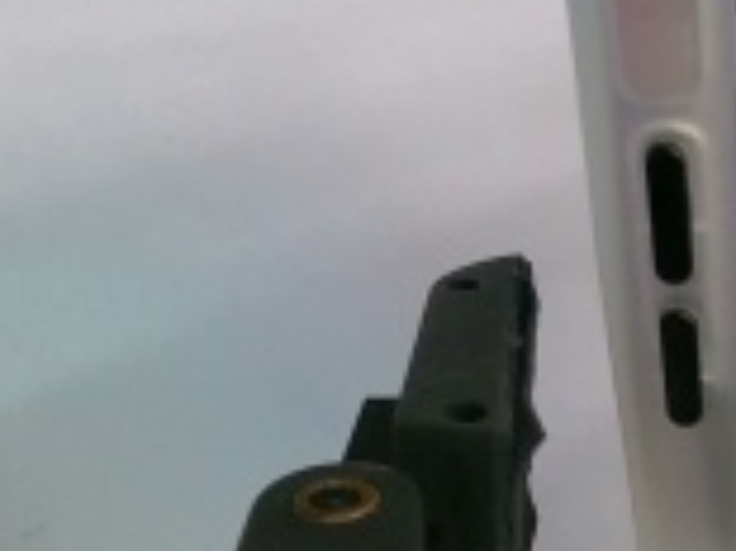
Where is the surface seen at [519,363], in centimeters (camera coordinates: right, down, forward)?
(1.4, 0.8, 9.6)

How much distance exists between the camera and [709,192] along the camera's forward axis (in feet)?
0.230

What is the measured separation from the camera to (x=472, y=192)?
0.270 metres

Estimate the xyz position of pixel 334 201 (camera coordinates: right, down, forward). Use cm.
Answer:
(-0.6, -1.7, 24.5)

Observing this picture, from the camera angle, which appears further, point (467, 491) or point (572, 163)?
point (572, 163)

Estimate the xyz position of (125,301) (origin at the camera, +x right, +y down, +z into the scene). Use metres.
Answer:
(-0.044, 0.005, 0.205)

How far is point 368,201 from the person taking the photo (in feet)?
0.819

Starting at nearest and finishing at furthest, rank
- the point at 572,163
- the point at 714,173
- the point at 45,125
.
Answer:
the point at 714,173
the point at 45,125
the point at 572,163

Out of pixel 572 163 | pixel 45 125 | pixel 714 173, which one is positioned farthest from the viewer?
pixel 572 163

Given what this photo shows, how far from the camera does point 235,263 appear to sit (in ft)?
0.728

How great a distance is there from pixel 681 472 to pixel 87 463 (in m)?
0.128

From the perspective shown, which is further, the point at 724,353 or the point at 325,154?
the point at 325,154

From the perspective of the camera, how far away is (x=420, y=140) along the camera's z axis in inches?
10.67

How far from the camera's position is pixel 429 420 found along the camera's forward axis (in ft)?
0.271

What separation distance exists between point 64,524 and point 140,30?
11.5 cm

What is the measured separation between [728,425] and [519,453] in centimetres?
1.8

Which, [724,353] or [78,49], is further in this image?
[78,49]

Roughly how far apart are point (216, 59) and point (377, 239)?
0.055 meters

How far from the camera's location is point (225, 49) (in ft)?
0.829

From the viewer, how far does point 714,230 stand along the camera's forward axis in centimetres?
7.1

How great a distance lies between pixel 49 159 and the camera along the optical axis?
8.43 inches

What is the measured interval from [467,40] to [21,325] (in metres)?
0.162

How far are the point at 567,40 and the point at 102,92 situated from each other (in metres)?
0.161
